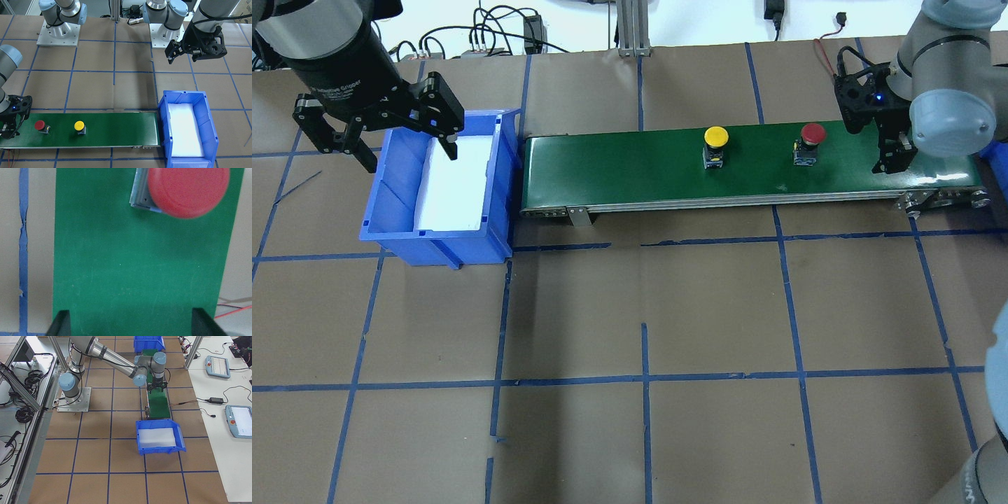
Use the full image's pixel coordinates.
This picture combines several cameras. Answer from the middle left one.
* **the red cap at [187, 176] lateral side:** Right.
